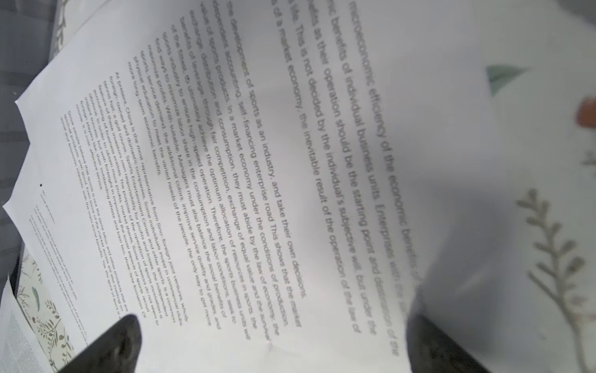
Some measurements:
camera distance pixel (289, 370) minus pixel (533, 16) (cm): 6
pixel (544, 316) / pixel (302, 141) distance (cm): 9
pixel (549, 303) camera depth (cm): 8
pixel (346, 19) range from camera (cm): 9
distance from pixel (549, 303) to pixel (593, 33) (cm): 6
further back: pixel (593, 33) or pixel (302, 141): pixel (302, 141)
